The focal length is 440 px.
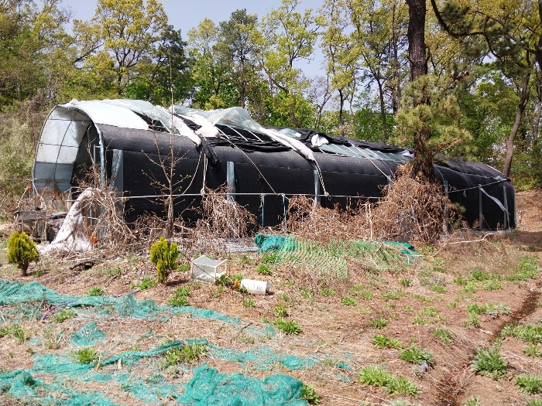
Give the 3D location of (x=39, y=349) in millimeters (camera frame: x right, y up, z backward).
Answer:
(-2257, -1429, -4273)

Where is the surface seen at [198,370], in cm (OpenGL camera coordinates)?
(-60, -140, -365)

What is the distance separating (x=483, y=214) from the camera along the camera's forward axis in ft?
53.0

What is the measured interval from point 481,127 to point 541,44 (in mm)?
17089

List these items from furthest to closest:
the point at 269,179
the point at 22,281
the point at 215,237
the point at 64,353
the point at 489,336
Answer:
the point at 269,179, the point at 215,237, the point at 22,281, the point at 489,336, the point at 64,353

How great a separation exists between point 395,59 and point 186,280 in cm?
2337

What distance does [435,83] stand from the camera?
10.7 meters

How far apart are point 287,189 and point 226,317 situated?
644 cm

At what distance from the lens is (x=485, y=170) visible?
17672mm

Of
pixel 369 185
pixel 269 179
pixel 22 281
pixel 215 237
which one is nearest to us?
pixel 22 281

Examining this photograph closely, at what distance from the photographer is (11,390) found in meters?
3.23

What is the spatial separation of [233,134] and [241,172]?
1667 millimetres

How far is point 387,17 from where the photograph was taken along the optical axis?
26.1 m

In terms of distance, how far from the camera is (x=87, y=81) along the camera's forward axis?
26.1 meters

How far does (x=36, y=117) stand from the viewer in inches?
679

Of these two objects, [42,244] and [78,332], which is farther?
[42,244]

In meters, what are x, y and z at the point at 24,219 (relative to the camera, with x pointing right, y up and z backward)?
(-5.82, -0.38, -10.34)

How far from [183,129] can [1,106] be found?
20525 millimetres

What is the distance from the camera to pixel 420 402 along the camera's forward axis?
3.40 metres

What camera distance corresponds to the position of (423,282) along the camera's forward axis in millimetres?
7527

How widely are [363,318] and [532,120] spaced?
28.0 metres

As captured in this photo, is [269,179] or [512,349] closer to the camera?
[512,349]
